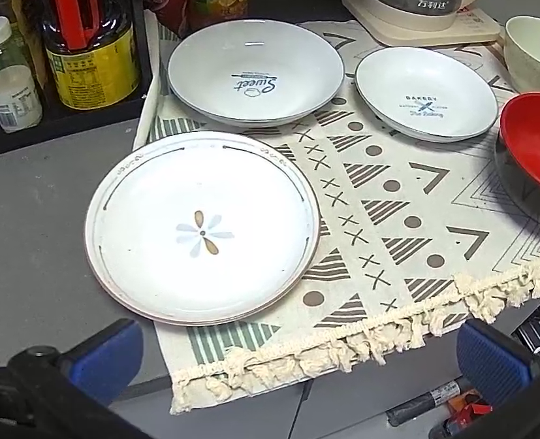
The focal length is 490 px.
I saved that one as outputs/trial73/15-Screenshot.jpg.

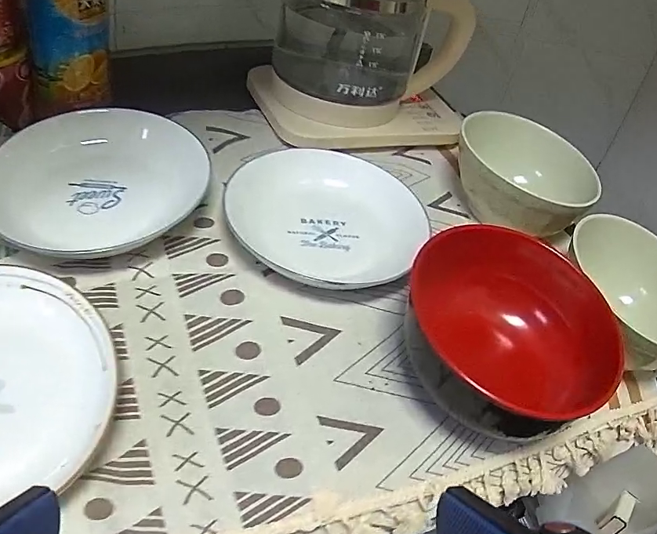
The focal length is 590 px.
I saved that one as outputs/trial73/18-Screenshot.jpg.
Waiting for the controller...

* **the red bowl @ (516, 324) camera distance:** 444 mm
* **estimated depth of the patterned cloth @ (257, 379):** 388 mm
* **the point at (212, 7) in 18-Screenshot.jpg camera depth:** 606 mm
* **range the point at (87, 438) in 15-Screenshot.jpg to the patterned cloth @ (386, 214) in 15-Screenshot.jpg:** 409 mm
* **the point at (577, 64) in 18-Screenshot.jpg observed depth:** 908 mm
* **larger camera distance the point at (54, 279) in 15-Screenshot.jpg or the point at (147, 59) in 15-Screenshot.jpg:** the point at (147, 59) in 15-Screenshot.jpg
